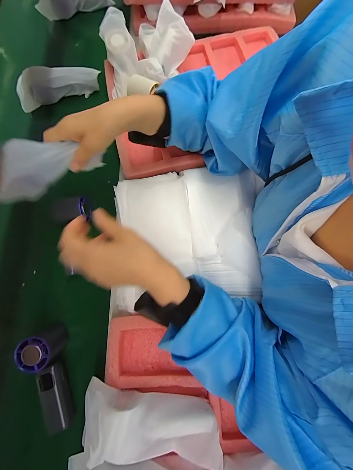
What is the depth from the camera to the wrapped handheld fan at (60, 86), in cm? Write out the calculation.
Edge pixels: (17, 93), (100, 72)
Real size parallel to the image plane ≈ 20.6 cm
Size in pixels = √((100 − 17)² + (93 − 72)²) = 86 px
Focal length ≈ 200 px
Depth = focal length × real size ÷ size in pixels = 200 × 20.6 ÷ 86 = 47.9 cm
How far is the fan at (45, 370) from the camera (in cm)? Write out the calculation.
Edge pixels: (28, 337), (70, 426)
Real size parallel to the image plane ≈ 16.2 cm
Size in pixels = √((70 − 28)² + (426 − 337)²) = 98 px
Depth = focal length × real size ÷ size in pixels = 200 × 16.2 ÷ 98 = 33.1 cm
